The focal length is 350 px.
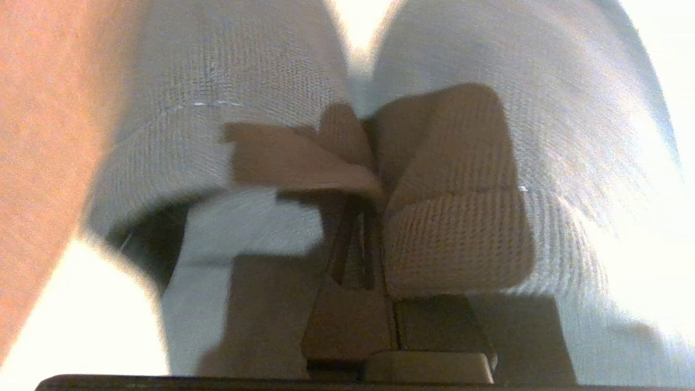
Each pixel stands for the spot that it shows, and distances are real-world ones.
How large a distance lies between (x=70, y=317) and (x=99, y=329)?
21mm

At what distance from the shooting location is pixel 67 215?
18.6 cm

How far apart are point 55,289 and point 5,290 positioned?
0.091 feet

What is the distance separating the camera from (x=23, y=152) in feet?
0.612

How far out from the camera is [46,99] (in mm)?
184

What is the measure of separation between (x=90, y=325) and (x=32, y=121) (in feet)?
0.371

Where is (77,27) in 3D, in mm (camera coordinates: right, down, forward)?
(-143, -91, 184)

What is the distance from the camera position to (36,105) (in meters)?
0.185

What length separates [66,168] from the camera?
184 mm

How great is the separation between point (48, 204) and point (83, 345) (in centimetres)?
7.8

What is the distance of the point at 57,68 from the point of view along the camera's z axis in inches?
7.21

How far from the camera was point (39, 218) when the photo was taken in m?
0.188

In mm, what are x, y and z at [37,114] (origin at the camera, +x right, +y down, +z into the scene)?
(-166, -45, 185)

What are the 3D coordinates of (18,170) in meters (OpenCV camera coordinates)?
(-0.178, -0.015, 0.187)

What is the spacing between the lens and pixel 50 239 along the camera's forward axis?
7.44 inches

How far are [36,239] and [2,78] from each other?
0.088 meters

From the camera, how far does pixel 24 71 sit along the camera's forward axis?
7.30 inches
